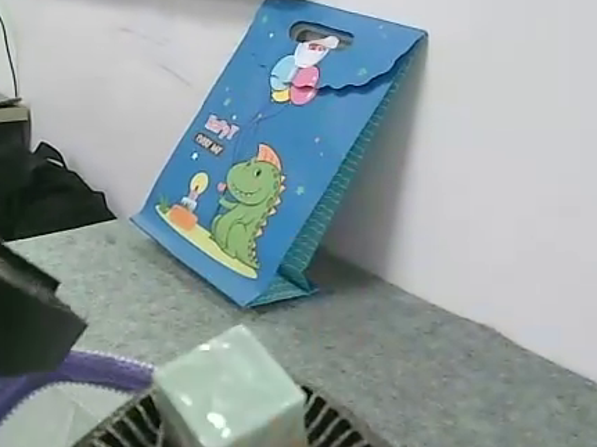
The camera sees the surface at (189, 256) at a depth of 56 centimeters.
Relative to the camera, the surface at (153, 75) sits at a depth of 85 centimeters.
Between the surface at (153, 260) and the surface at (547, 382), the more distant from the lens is the surface at (153, 260).
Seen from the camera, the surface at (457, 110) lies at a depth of 50 centimeters.
